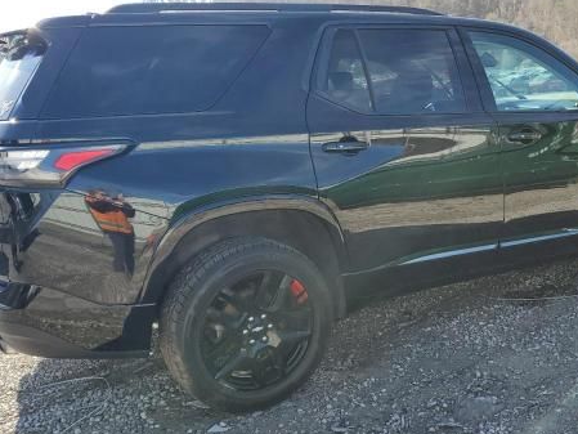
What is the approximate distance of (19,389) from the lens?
344cm

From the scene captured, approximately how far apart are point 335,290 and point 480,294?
5.03ft

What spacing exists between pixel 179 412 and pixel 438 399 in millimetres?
1265

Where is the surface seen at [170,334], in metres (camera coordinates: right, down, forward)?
(-0.52, 0.52, 2.77)

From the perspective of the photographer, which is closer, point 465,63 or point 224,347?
point 224,347

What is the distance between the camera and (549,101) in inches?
150

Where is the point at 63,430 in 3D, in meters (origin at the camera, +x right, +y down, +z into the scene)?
(-1.06, 1.01, 2.98)

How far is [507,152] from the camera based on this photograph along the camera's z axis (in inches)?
139

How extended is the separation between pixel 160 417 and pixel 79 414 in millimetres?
420

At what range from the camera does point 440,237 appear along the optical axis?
11.2 feet

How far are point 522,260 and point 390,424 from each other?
5.04 ft

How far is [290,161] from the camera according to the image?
116 inches

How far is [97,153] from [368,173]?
4.21 ft

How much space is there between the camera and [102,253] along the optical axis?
8.76ft

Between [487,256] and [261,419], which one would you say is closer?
[261,419]

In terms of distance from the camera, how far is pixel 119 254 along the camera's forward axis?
2676 millimetres

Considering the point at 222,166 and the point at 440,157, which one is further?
the point at 440,157

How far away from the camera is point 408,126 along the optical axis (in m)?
3.22

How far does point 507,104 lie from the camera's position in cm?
361

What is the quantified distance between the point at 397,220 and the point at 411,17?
1.18 meters

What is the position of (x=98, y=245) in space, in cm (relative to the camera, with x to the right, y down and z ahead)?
(-79, 12, 266)
